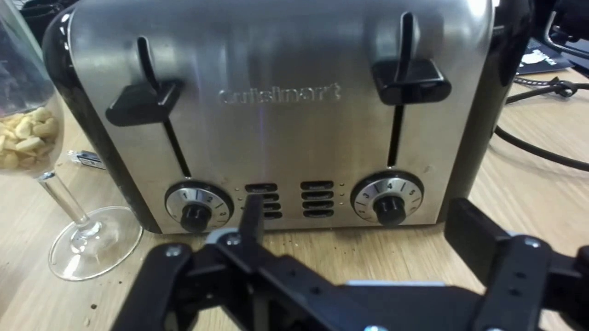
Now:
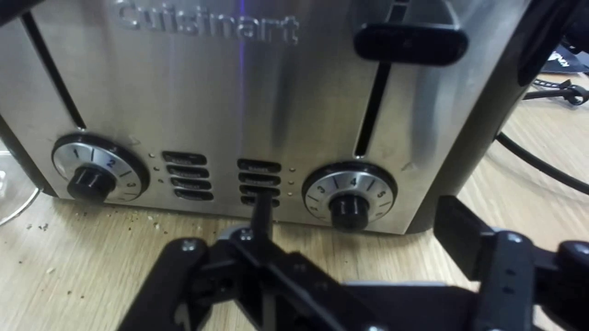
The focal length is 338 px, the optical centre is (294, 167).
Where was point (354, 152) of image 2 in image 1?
[387, 164]
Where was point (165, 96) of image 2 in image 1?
[249, 146]
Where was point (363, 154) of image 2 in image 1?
[393, 164]
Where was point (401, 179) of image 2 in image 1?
[424, 179]
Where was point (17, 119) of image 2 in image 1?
[142, 178]
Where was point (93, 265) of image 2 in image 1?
hidden
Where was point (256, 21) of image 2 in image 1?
[310, 89]
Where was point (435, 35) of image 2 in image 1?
[429, 86]
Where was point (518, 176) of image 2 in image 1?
[524, 165]
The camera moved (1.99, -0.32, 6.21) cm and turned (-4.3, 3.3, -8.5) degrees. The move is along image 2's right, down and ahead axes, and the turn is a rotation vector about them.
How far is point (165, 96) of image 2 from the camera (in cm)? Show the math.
Same point in image 1: (249, 146)
Lens distortion: small
With the camera's turn undone = (249, 146) rotated by (4.3, -3.3, 8.5) degrees = (234, 112)
Shift in x = 234 - 165 = 69 px
Pixels from centre = 234 - 294 = -60 px
Depth = (focal length · move right - pixels from centre · move ahead) / shift = (338 · 1.99 - (-60) · 6.21) / 69 = (672.62 - (-372.6)) / 69 = 1045.22 / 69 = 15.1 cm
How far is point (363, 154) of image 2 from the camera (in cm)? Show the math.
Same point in image 1: (393, 164)
Lens distortion: small
With the camera's turn undone = (393, 164) rotated by (4.3, -3.3, 8.5) degrees = (374, 152)
Shift in x = 374 - 363 = 11 px
Pixels from centre = 374 - 294 = 80 px
Depth = (focal length · move right - pixels from centre · move ahead) / shift = (338 · 1.99 - 80 · 6.21) / 11 = (672.62 - 496.8) / 11 = 175.82 / 11 = 16.0 cm
